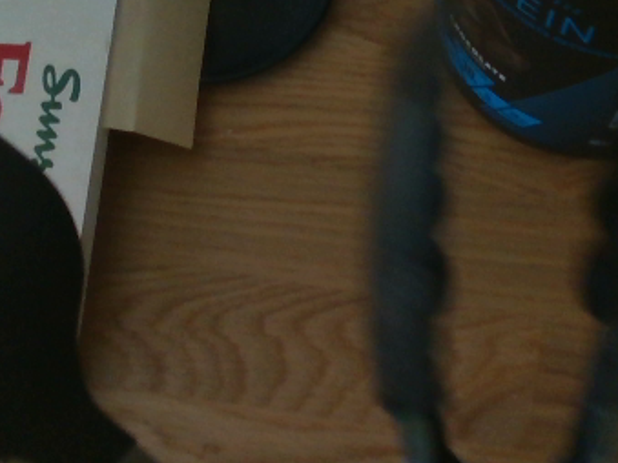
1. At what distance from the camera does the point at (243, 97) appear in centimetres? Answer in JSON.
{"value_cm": 45.9}
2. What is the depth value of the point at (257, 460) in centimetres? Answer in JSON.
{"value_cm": 42.2}
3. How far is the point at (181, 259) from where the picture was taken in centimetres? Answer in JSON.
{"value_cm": 44.4}
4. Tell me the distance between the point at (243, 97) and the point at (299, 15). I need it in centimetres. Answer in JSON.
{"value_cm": 4.2}
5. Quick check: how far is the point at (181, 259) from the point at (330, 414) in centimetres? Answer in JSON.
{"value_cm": 8.5}
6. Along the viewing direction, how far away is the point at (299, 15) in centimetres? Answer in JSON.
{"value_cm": 45.9}
